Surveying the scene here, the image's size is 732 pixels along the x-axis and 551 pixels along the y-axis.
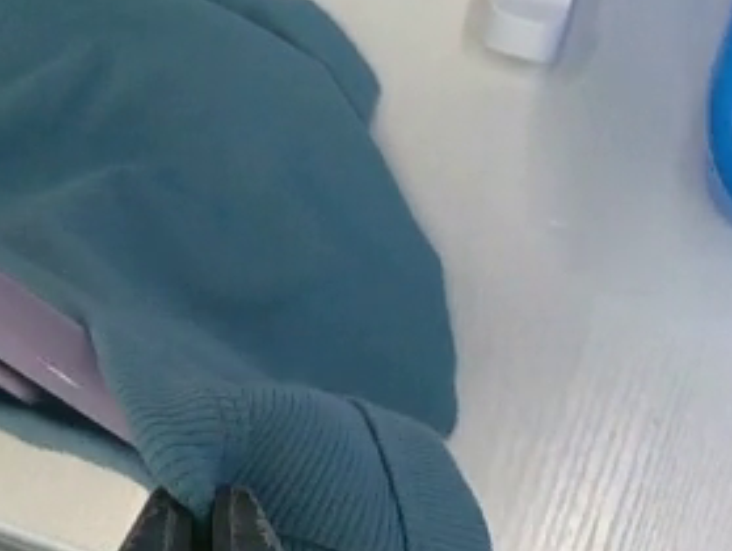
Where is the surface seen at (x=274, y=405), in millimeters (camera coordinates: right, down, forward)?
(-15, 21, 165)

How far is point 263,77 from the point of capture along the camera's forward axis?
378mm

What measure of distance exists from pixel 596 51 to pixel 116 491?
0.25 m

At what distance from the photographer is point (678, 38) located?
1.342 feet

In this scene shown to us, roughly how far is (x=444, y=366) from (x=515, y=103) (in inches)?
4.09

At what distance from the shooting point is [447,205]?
0.40m

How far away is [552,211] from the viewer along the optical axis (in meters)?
0.40

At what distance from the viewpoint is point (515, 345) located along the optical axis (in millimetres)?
396

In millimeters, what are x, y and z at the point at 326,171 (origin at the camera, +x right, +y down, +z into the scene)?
(-15, -37, 379)

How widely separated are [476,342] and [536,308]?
2.6 cm

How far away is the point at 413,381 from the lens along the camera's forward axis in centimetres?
37.5

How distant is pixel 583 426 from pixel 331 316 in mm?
106

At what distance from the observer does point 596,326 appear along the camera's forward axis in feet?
1.30

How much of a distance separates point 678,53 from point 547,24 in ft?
0.19

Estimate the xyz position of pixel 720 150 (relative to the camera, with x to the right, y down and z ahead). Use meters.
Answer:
(0.090, -0.031, 0.281)

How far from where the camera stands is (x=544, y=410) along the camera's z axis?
39.3cm

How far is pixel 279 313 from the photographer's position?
0.35 metres
